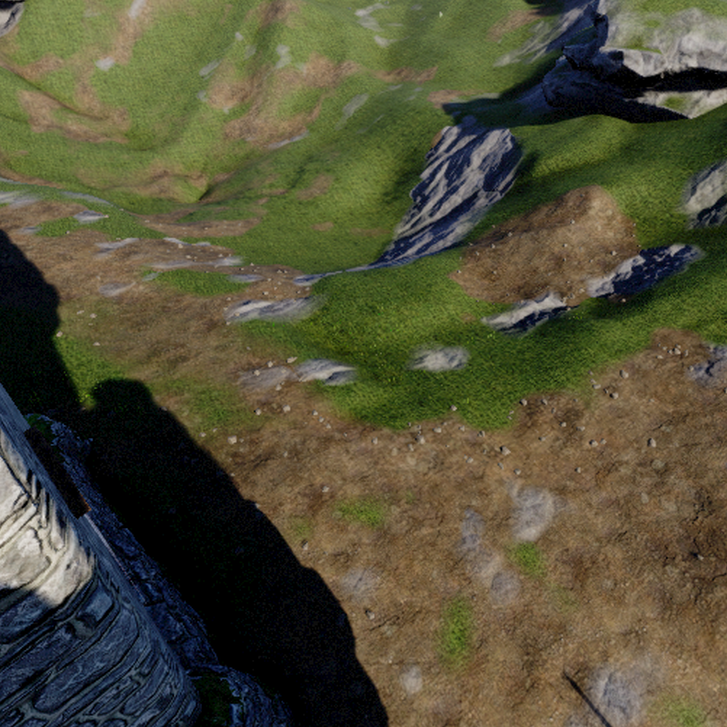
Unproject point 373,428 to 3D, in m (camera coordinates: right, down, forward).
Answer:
(0.42, 2.44, 17.75)

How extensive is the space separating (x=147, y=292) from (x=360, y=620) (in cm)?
2075

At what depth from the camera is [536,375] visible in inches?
754

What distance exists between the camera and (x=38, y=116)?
47.4m

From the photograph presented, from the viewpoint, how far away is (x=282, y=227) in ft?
124

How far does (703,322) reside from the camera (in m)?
19.1

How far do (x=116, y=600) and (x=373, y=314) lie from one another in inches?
765

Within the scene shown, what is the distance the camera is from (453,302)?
24.0m

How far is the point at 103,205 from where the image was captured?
113ft

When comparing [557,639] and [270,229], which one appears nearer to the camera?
[557,639]

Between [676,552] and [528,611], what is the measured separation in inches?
195

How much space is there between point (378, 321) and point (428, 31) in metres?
53.0

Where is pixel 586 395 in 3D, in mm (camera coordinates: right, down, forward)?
(8751, 1213, 17892)

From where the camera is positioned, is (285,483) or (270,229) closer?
(285,483)

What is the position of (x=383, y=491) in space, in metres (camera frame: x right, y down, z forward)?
(0.71, 4.23, 15.76)

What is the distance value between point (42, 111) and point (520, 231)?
50.7m

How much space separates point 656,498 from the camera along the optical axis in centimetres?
1504

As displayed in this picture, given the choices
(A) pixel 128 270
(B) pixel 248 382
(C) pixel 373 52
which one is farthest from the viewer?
(C) pixel 373 52

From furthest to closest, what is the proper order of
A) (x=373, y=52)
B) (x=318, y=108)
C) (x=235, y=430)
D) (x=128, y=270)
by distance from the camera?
1. (x=373, y=52)
2. (x=318, y=108)
3. (x=128, y=270)
4. (x=235, y=430)

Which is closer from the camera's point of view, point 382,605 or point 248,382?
point 382,605

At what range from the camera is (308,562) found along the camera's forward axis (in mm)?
14021

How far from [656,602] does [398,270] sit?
63.0ft

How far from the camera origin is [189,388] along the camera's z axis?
65.0 ft
